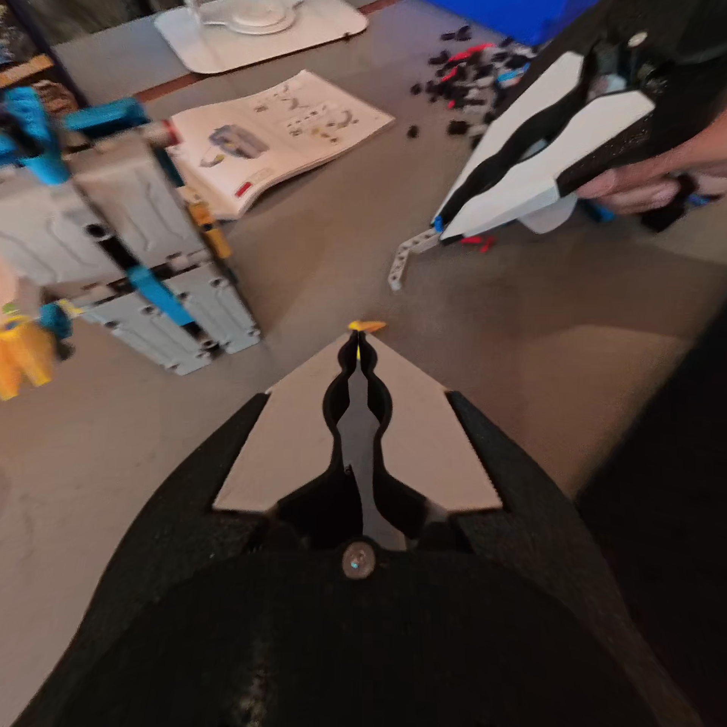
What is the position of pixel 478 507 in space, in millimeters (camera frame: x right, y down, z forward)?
(24, 30, 64)

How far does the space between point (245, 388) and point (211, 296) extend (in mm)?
60

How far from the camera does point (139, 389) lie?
18.6cm

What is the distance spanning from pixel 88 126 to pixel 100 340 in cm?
14.2

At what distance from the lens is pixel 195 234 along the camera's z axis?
4.79 inches

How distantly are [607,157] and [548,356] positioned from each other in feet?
0.349

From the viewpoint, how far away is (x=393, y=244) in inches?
9.22

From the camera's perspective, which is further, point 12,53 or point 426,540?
point 12,53

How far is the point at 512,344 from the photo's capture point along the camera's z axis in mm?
199

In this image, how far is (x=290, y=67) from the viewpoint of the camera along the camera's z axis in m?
0.338

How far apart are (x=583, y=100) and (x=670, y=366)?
16.3 centimetres

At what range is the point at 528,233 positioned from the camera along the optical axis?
239 mm

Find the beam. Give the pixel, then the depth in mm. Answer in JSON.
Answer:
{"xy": [404, 249], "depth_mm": 209}

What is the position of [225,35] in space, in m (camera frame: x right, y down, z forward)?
(-0.163, -0.387, 0.360)

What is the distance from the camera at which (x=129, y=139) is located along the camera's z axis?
4.12 inches

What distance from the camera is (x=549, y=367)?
0.192 metres

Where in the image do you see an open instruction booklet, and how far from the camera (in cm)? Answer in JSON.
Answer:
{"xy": [283, 130], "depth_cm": 28.2}

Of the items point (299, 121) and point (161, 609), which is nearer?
point (161, 609)

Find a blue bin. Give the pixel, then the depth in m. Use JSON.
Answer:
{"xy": [511, 16], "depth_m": 0.350}

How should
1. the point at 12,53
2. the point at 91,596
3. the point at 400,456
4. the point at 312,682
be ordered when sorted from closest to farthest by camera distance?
the point at 312,682 → the point at 400,456 → the point at 91,596 → the point at 12,53
